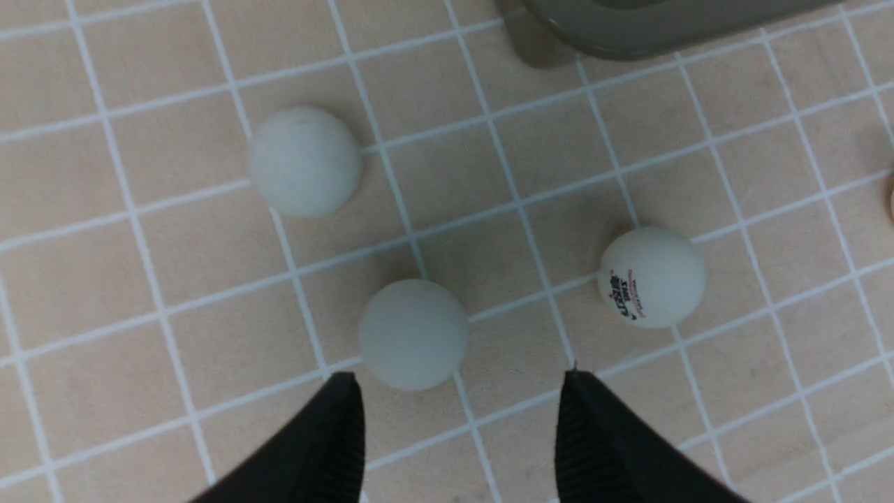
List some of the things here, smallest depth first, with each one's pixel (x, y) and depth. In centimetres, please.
- white ball: [305, 161]; 21.3 cm
- white ball: [413, 334]; 21.4 cm
- white ball: [651, 277]; 23.2 cm

